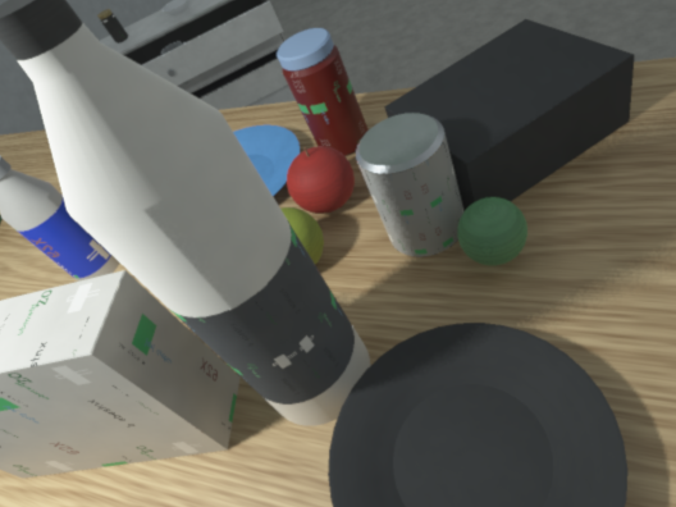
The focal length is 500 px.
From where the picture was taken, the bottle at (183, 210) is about 234mm away.
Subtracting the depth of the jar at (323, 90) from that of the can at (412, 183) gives -146mm.
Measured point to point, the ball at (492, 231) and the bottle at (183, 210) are 244mm apart.
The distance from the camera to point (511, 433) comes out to 327mm.
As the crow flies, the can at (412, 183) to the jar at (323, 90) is 202mm.
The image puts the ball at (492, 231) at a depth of 386mm.
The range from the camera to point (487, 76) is 483mm.
